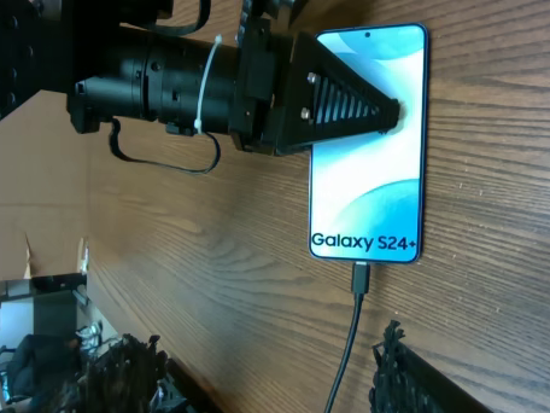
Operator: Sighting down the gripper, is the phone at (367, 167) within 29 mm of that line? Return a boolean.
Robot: false
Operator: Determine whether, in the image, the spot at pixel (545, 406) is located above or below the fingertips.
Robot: below
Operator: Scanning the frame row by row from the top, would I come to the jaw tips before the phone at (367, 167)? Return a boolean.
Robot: false
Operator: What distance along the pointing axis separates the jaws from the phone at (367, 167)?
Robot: around 7.7 in
